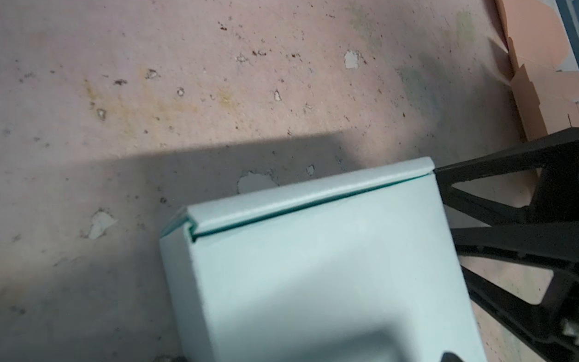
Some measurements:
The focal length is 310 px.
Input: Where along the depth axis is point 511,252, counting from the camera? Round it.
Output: Approximately 0.12 m.
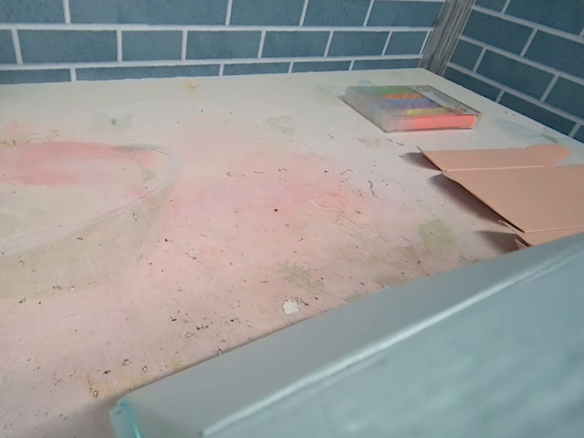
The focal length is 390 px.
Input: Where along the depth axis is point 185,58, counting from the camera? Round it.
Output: Approximately 0.59 m.
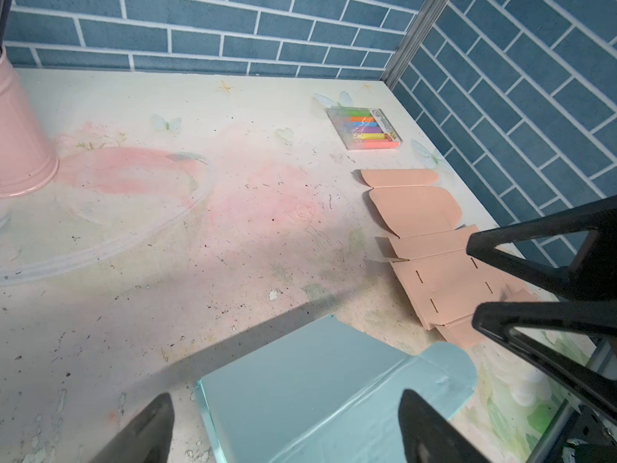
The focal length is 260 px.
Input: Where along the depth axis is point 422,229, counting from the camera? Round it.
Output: Approximately 0.49 m.
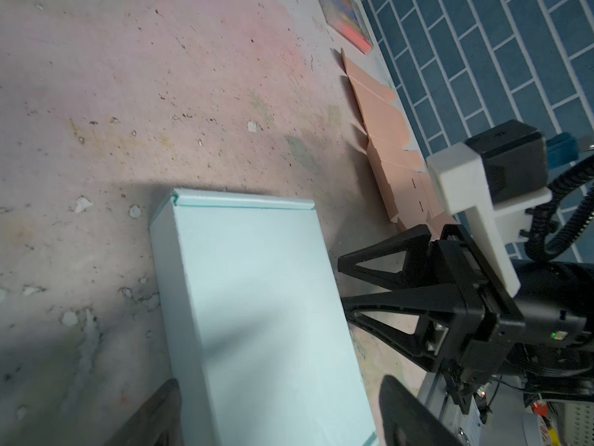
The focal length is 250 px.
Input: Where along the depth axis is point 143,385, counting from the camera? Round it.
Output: Approximately 0.11 m.
